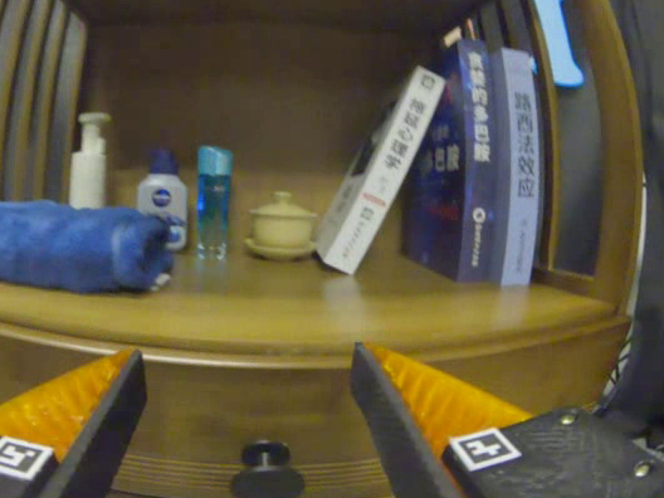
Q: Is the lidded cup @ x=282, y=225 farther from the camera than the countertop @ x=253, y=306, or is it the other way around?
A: the lidded cup
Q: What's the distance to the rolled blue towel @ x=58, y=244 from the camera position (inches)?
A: approximately 9.1 in
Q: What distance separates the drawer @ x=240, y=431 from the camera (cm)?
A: approximately 19.7 cm
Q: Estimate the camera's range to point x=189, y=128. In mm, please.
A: approximately 502 mm
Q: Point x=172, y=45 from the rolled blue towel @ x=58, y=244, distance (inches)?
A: approximately 16.1 in
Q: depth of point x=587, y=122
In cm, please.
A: approximately 70.3 cm
